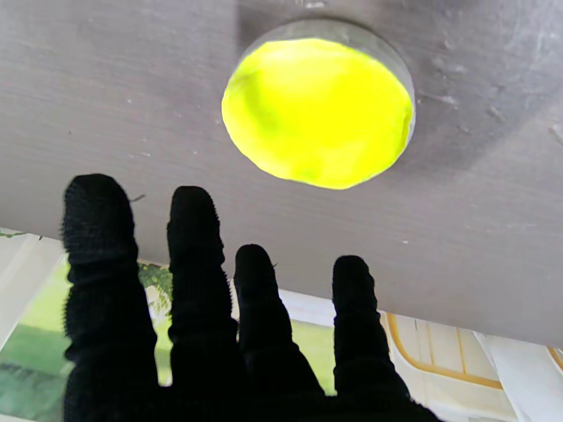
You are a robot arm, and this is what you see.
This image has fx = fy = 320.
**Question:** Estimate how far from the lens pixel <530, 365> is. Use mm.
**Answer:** around 515 millimeters

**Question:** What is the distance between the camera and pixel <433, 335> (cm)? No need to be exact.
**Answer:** around 52 centimeters

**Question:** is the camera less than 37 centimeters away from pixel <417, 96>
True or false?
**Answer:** true

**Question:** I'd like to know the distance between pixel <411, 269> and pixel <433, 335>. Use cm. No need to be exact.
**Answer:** around 25 centimeters

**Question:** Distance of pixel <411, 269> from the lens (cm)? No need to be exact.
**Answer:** around 33 centimeters

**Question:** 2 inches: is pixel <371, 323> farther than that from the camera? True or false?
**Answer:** true

